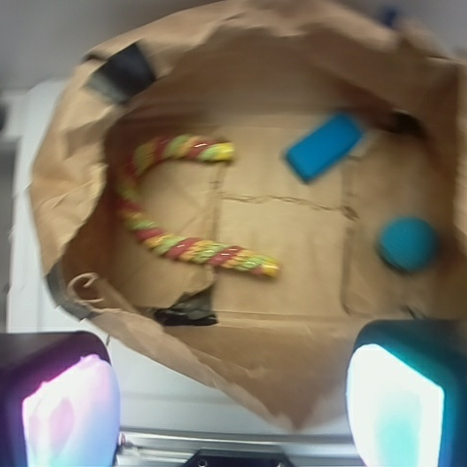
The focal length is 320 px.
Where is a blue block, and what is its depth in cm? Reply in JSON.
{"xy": [324, 146], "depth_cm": 24.5}
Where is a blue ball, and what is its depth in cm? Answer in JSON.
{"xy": [409, 244], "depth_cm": 22.5}
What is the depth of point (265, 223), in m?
0.250
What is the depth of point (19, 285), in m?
0.252
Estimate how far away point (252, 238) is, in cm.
24.9
